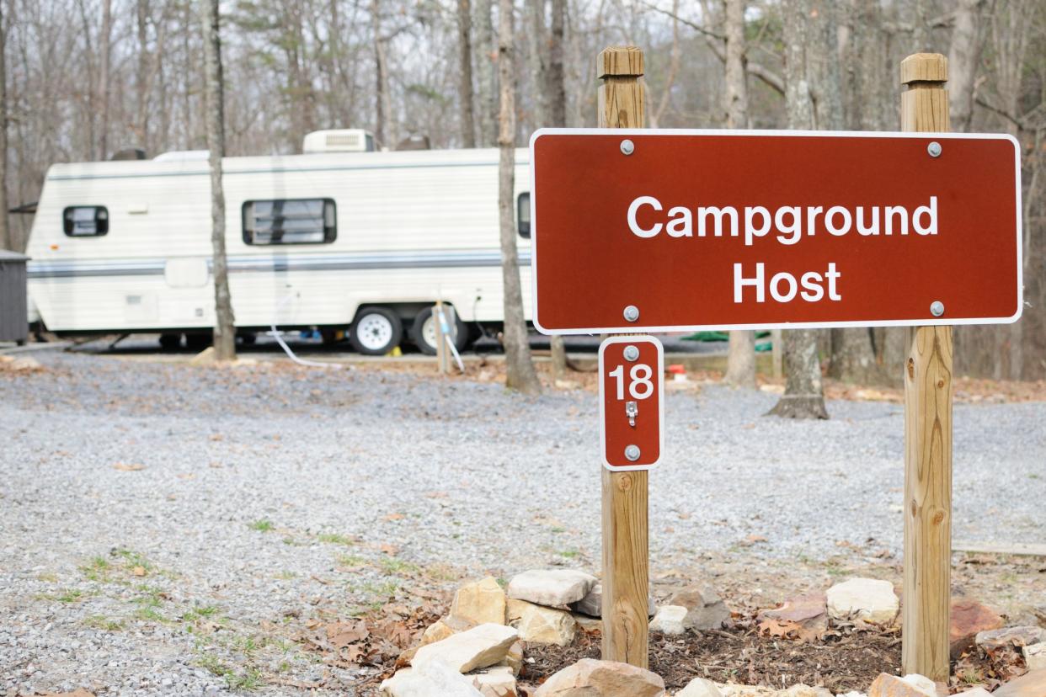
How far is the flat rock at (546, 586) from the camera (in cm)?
413.3
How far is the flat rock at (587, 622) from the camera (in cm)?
420.7
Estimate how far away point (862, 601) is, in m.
4.301
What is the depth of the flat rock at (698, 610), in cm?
424.6
